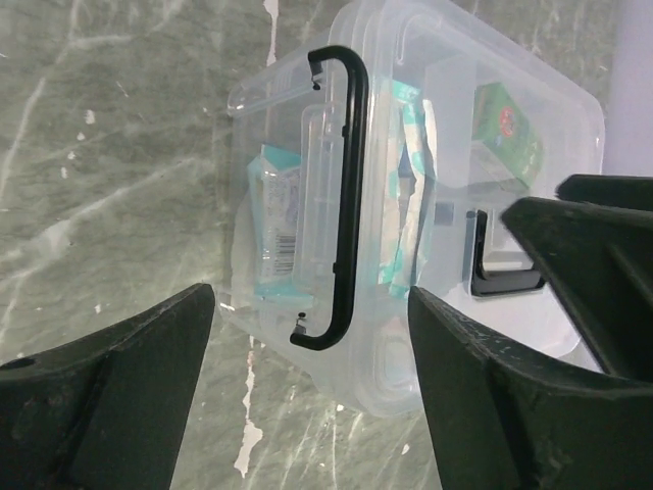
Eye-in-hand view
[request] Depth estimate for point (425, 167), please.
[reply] Approximately 165 millimeters
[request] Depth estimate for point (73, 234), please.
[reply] Approximately 198 millimeters
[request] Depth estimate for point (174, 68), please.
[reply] Approximately 220 millimeters
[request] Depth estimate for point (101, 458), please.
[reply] Approximately 77 millimeters
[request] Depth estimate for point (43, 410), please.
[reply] Approximately 61 millimeters
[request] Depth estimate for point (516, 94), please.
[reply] Approximately 204 millimeters
